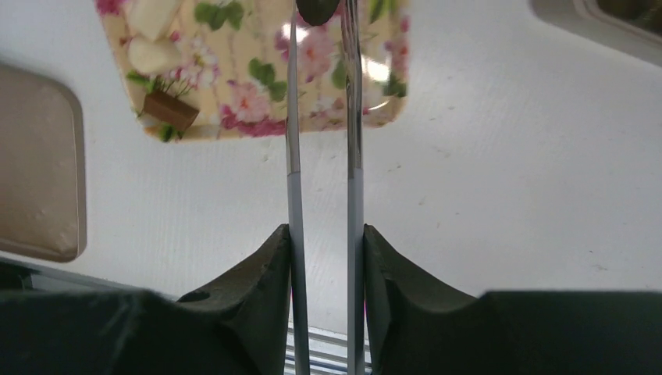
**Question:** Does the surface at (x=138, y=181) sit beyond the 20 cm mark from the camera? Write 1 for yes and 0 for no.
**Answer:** 1

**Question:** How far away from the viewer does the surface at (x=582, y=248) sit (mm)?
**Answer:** 323

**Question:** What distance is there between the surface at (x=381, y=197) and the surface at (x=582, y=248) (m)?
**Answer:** 0.205

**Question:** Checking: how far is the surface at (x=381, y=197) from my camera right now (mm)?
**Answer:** 307

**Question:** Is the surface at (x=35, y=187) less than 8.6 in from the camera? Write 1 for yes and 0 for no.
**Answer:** 0

